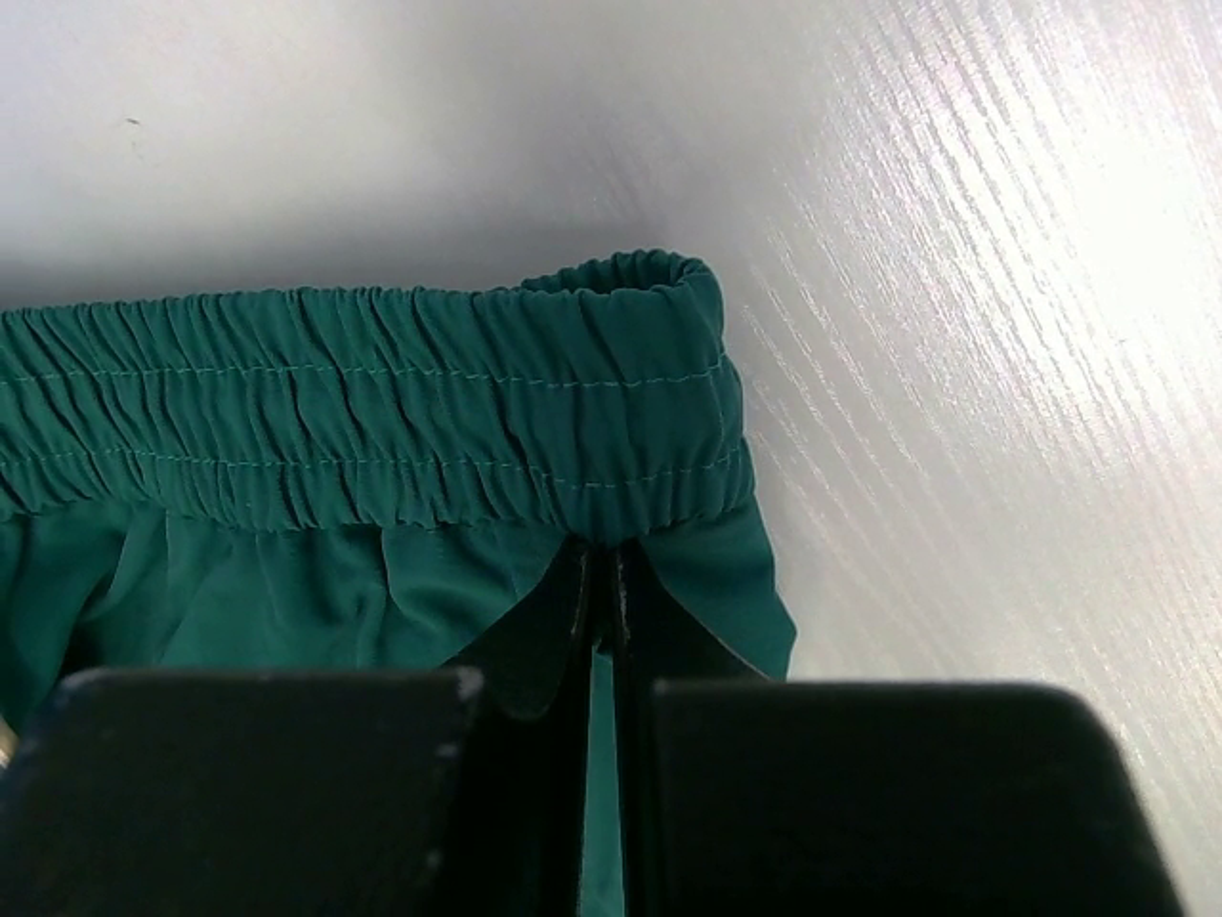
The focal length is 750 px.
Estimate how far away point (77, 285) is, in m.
0.164
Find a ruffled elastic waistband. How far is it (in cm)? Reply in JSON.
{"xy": [569, 400], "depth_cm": 13.2}
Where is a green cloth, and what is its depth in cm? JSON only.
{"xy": [325, 478], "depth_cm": 15.5}
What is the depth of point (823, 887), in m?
0.029
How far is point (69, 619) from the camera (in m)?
0.192
